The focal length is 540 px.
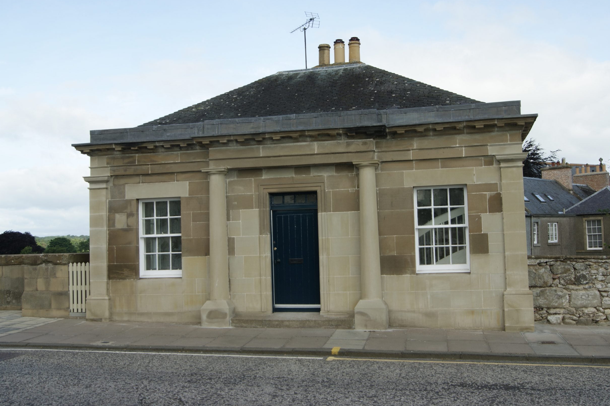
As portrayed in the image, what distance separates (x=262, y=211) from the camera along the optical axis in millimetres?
11644

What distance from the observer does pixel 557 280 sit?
36.3ft

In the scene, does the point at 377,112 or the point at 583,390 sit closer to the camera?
the point at 583,390

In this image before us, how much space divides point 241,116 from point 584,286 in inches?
332

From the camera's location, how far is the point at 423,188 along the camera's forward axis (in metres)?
11.3

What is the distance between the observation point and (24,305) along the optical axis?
13.0 m

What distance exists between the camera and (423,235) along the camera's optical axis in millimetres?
11280

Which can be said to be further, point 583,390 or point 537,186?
point 537,186

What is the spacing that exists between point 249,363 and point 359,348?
1.92 metres

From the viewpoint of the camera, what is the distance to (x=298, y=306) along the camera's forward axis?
11.6m

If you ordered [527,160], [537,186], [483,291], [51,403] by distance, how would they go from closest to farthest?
1. [51,403]
2. [483,291]
3. [537,186]
4. [527,160]

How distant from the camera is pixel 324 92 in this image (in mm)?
13644

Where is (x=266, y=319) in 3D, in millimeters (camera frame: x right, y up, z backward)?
(-797, -2422, -11151)

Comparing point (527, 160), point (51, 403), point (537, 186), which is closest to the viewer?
point (51, 403)

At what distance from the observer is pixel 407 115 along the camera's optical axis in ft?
36.4

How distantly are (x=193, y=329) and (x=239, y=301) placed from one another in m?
1.14

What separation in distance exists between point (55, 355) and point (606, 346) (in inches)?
368

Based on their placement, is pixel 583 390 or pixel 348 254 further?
pixel 348 254

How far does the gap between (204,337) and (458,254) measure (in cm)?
540

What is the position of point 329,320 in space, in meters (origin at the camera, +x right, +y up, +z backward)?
(0.50, -2.39, -10.94)

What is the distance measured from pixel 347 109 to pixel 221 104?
140 inches

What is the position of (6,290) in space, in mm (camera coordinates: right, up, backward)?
(-7823, -2292, -14050)

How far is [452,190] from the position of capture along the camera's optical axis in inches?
443
